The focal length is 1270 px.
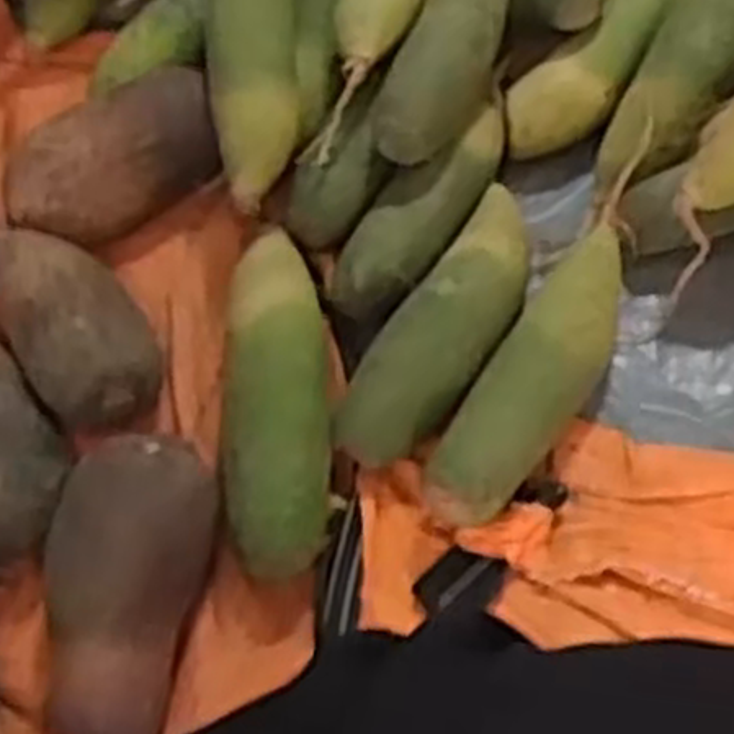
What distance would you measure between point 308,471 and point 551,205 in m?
0.272

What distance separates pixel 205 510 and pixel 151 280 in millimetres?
204

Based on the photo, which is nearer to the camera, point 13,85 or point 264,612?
point 264,612

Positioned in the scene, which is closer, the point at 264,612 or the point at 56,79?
the point at 264,612

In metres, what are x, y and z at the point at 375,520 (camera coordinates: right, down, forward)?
(0.005, 0.084, 0.702)

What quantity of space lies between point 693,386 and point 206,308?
299 mm

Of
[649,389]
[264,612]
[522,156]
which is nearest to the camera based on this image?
[264,612]

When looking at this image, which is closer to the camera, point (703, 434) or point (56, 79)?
point (703, 434)

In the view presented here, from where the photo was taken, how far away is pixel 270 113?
747mm

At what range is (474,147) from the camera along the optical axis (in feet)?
2.559

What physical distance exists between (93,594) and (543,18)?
0.496 meters

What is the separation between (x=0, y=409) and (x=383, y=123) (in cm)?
27.5

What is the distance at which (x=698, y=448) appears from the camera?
0.722m

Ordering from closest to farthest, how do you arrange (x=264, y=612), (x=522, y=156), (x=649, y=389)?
(x=264, y=612)
(x=649, y=389)
(x=522, y=156)

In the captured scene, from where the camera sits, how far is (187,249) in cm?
80.2

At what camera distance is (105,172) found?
2.568 feet

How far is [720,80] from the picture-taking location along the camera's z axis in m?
0.795

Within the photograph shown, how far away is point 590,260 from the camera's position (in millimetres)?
747

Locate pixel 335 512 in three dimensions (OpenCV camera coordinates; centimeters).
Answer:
(-1.7, 8.0, 70.9)

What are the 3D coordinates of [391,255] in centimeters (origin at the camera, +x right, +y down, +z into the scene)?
(1.5, -6.6, 74.7)

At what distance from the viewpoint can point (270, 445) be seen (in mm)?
668

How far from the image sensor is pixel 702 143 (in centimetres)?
74.9

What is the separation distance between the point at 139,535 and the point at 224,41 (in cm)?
31.7
